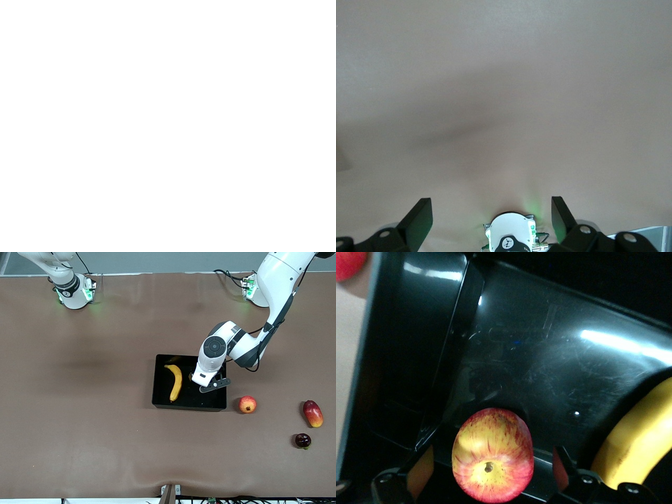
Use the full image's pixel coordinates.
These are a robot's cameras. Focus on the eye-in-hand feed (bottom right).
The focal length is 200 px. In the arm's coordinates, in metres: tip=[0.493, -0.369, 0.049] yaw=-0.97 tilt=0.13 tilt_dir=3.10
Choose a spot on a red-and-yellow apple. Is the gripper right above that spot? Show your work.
Red-and-yellow apple: pixel (492, 462)
Going straight down, the gripper lands at: (492, 457)
Error right in the image ≈ 0.002 m
Error up in the image ≈ 0.002 m
Image right, in the arm's axes = (cos(yaw), sin(yaw)) = (cos(-0.97), sin(-0.97)) = (0.565, -0.825)
Image up, in the arm's axes = (-sin(yaw), cos(yaw)) = (0.825, 0.565)
Move = error right * image right + error up * image up = 0.002 * (0.565, -0.825) + 0.002 * (0.825, 0.565) = (0.003, -0.001) m
Target = tip + move = (0.493, -0.369) + (0.003, -0.001) = (0.496, -0.370) m
Length of the move = sqrt(0.003^2 + (-0.001)^2) = 0.003 m
Lined up (within 0.02 m)? 0.003 < 0.02, so yes
